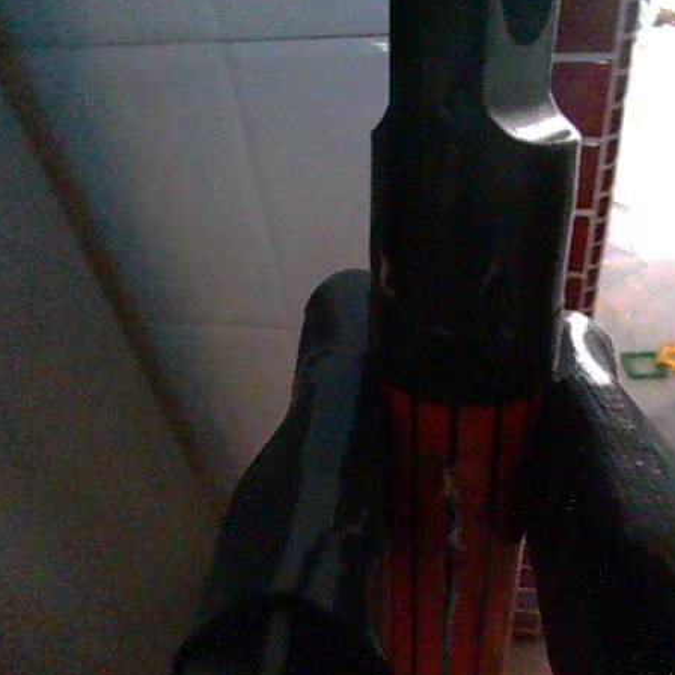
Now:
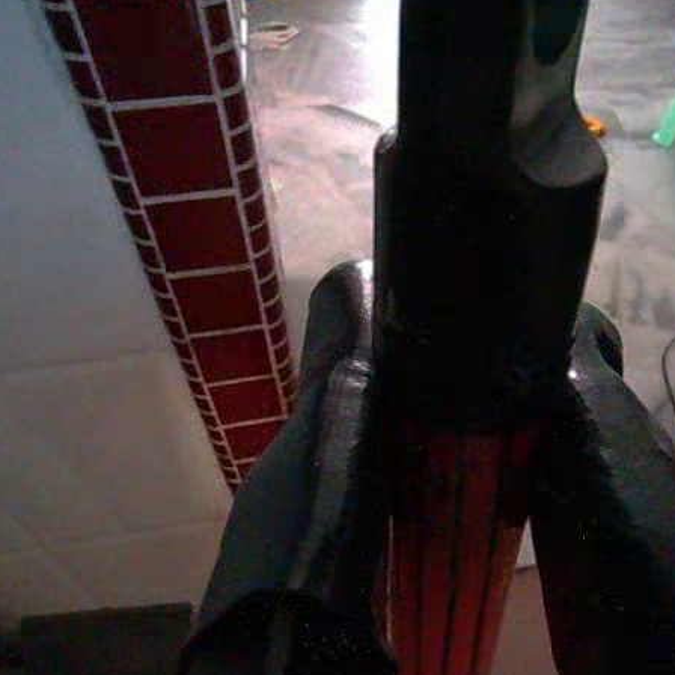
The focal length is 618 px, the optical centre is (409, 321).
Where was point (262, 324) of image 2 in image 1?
hidden
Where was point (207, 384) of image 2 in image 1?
hidden
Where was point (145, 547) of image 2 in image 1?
hidden
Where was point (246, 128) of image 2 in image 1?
[610, 167]
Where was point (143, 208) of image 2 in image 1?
hidden
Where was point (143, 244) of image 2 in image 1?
hidden
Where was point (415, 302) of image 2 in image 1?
on the gripper
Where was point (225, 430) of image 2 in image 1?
hidden
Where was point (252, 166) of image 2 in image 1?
[606, 196]
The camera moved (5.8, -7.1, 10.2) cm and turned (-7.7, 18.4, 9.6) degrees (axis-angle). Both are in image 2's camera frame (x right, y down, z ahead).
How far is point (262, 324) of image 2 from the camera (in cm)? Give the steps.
In image 1: hidden, so can't triangulate
Depth by eye ≈ 38.5 cm
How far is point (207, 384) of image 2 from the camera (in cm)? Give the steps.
In image 1: hidden, so can't triangulate
Depth by eye ≈ 41.6 cm
